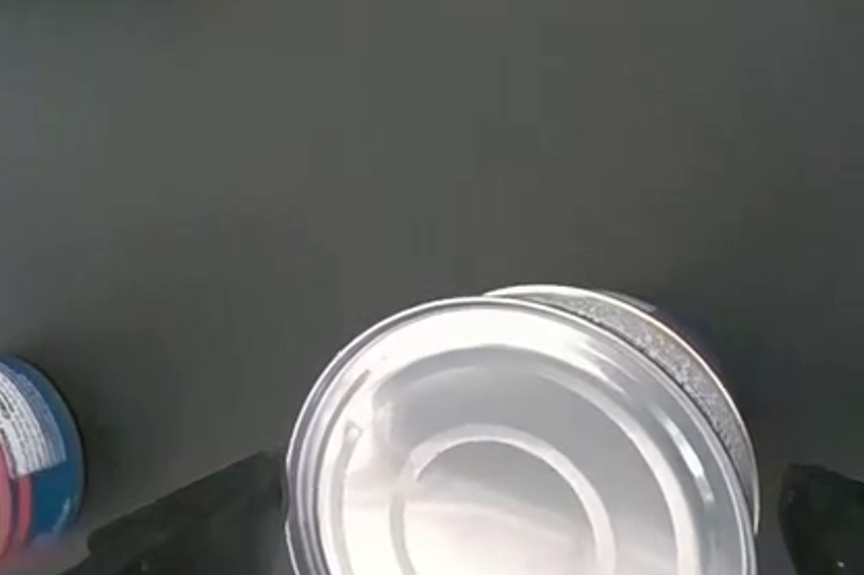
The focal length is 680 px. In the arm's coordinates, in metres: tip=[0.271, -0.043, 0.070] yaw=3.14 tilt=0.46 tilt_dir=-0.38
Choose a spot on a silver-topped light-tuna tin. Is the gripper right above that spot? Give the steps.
Silver-topped light-tuna tin: pixel (526, 486)
Where the gripper would land: (537, 480)
Offset right in the picture ≈ -0.002 m
Offset up in the picture ≈ -0.002 m
Picture right, in the arm's axes = (cos(yaw), sin(yaw)) = (cos(3.14), sin(3.14)) = (-1.000, 0.002)
Picture up, in the arm's axes = (-sin(yaw), cos(yaw)) = (-0.002, -1.000)
Move = offset right × picture right + offset up × picture up = -0.002 × (-1.000, 0.002) + (-0.002) × (-0.002, -1.000) = (0.002, 0.002) m
Goal = tip + move = (0.271, -0.043) + (0.002, 0.002) = (0.273, -0.041) m
Length of the move = √(0.002² + 0.002²) = 0.003 m
Lined up (within 0.02 m)? 0.003 < 0.02, so yes
